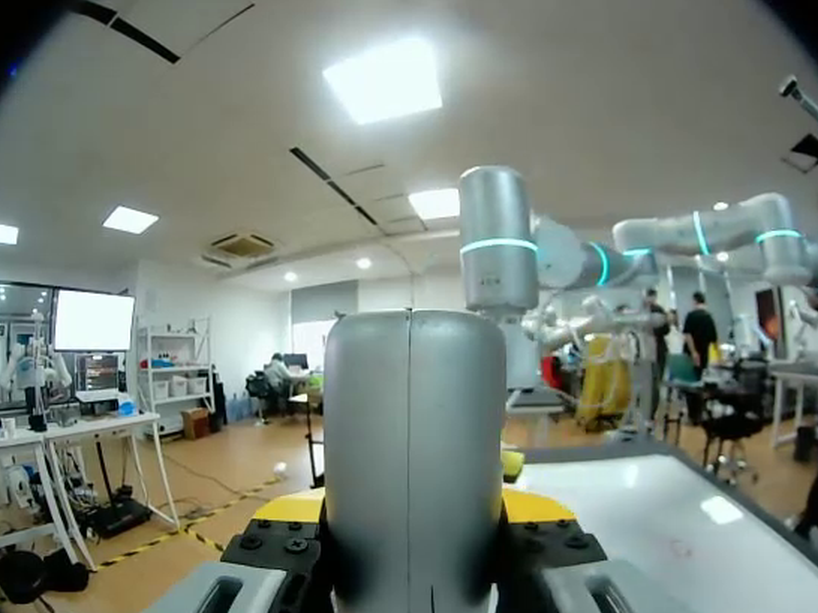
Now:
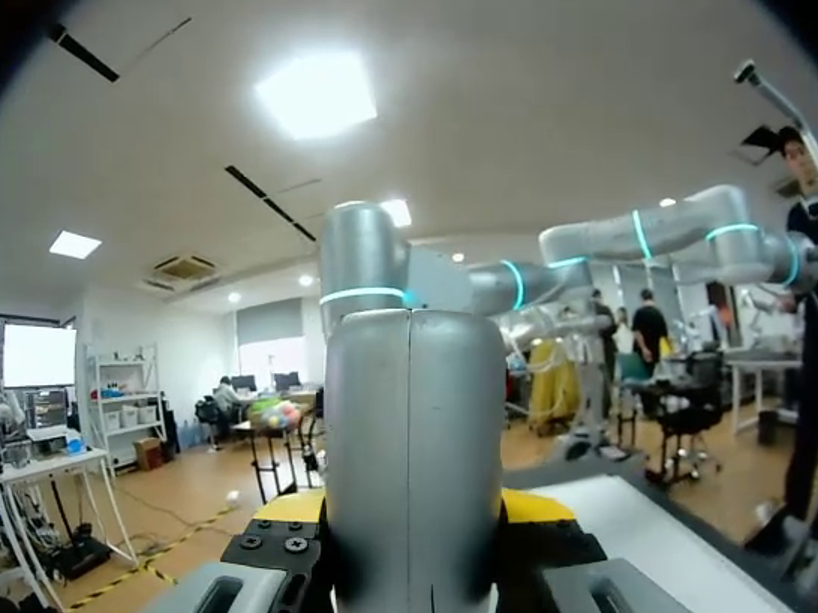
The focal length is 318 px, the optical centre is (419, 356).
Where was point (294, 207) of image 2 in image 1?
[357, 190]
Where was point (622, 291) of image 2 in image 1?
[674, 293]
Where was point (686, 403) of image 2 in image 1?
[730, 411]
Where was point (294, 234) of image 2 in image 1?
[355, 217]
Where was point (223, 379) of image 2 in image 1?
[275, 356]
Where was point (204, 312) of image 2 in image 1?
[260, 290]
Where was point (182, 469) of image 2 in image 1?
[228, 440]
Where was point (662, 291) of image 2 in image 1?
[714, 296]
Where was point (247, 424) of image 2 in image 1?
[304, 397]
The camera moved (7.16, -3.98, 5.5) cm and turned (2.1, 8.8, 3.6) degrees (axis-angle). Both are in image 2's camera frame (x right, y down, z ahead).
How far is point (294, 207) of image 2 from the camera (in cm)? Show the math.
Same point in image 1: (357, 190)
Lens distortion: too large to triangulate
Depth by eye ≈ 263.9 cm
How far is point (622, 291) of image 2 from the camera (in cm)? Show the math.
Same point in image 1: (674, 293)
Lens distortion: too large to triangulate
Depth by eye ≈ 456.8 cm
